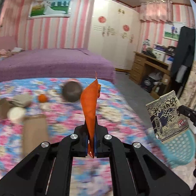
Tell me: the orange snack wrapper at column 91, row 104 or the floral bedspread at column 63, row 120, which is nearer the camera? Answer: orange snack wrapper
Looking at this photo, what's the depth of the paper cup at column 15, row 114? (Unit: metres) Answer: 0.179
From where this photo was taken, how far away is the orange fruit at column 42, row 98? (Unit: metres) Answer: 0.263
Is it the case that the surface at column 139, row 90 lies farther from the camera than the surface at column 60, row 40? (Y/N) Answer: N
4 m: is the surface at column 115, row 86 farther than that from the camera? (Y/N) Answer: N
